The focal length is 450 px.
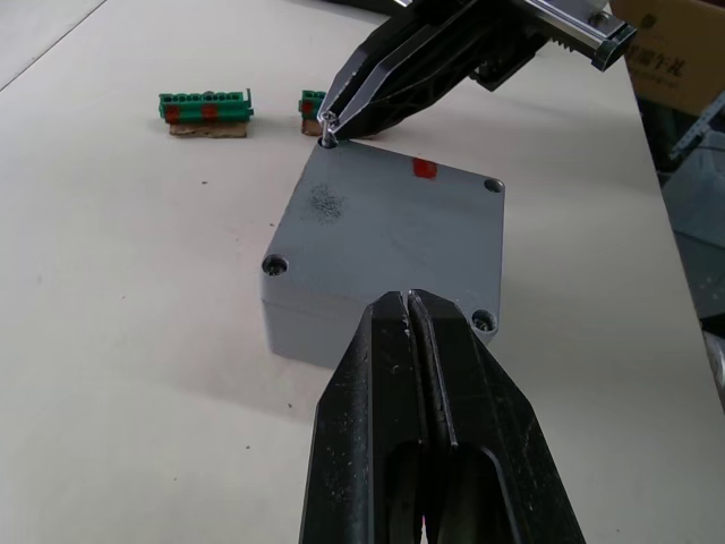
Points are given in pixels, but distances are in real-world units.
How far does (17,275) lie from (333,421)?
188 mm

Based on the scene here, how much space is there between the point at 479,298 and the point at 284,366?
0.084 metres

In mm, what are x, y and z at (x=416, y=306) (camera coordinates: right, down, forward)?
(10, 7, 86)

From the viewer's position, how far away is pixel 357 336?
0.253 ft

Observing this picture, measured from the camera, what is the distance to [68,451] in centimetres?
15.1

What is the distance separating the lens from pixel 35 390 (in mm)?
160

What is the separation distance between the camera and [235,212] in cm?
22.2

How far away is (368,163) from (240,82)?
0.522 ft

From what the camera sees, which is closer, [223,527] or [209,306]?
[223,527]

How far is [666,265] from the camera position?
0.801 ft

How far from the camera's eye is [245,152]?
0.812 feet

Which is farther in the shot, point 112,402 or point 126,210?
point 126,210

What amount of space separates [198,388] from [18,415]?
0.061 meters

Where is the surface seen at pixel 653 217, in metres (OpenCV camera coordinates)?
(0.174, -0.032, 0.265)

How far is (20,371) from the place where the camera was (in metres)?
0.164

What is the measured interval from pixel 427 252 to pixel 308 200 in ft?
0.147

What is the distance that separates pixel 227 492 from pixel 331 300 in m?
0.077

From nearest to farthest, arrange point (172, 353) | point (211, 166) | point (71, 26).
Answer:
point (172, 353)
point (211, 166)
point (71, 26)

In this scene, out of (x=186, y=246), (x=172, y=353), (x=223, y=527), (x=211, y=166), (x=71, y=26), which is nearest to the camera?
(x=223, y=527)

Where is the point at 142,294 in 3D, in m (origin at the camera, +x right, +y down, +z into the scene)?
(-0.094, 0.010, 0.189)

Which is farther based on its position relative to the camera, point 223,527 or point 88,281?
point 88,281

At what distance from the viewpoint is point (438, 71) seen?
16.8 centimetres

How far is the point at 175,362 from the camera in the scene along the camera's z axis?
175mm
